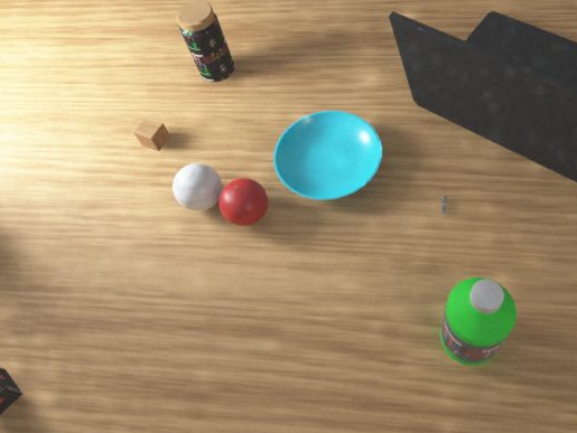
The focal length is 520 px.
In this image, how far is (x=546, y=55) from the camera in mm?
763

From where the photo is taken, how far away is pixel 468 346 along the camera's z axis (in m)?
0.521

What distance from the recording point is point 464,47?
1.752 feet

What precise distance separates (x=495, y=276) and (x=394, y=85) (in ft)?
1.140

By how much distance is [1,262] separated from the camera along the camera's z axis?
774mm

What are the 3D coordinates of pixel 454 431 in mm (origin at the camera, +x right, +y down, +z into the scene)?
(180, 233, 555)

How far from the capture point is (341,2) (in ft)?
3.017

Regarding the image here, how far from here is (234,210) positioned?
68.3cm

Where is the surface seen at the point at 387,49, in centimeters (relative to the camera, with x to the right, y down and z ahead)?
(16.6, -28.1, 84.4)

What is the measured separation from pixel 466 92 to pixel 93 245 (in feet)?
1.809

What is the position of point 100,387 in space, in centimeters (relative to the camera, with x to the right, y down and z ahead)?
(-22.5, 20.6, 65.7)

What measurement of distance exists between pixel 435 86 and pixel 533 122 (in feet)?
0.467

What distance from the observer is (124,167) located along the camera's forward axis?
819mm

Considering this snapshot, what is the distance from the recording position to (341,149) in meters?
0.757

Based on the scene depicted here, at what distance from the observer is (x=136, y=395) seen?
64.4cm
